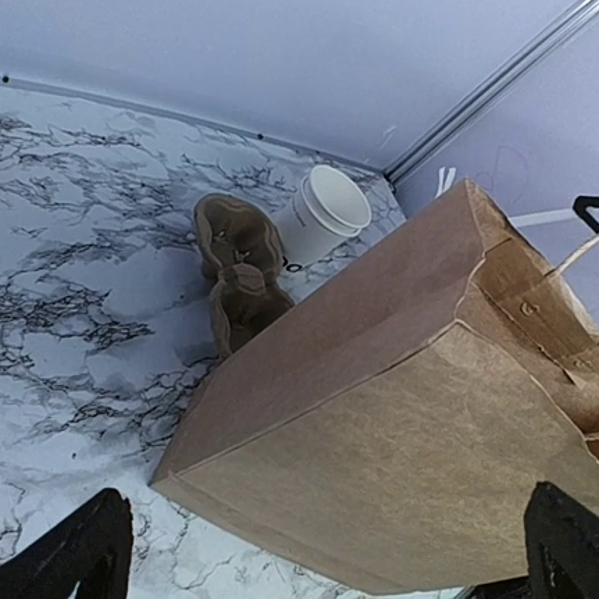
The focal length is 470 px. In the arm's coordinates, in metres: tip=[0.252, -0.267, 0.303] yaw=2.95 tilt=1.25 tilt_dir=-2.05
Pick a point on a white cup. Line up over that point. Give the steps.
White cup: pixel (328, 210)
Where the gripper would land: (73, 557)
Offset right in the picture ≈ 0.142 m
Offset up in the picture ≈ 0.348 m
Picture right, in the arm's axes = (cos(yaw), sin(yaw)) = (cos(2.95), sin(2.95)) = (-0.982, 0.190)
Picture up, in the arm's axes = (-sin(yaw), cos(yaw)) = (-0.190, -0.982)
Move = offset right × picture right + offset up × picture up = 0.142 × (-0.982, 0.190) + 0.348 × (-0.190, -0.982) = (-0.206, -0.315) m
Target = tip + move = (0.252, -0.267) + (-0.206, -0.315) = (0.046, -0.582) m
Distance to move = √((-0.206)² + (-0.315)²) = 0.376 m
Already lined up (within 0.02 m)? 0.376 ≥ 0.02, so no
